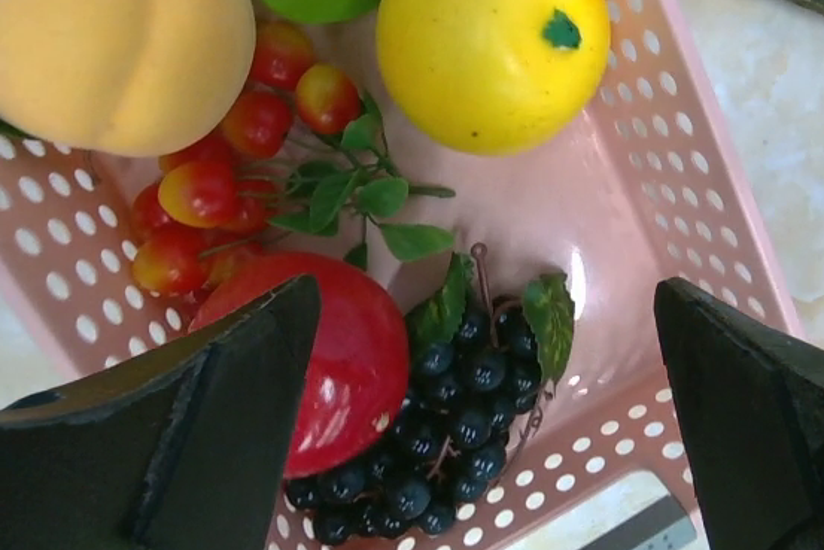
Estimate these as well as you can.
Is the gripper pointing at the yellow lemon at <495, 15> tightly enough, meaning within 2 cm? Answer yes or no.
No
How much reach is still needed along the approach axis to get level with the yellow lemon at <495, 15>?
77 mm
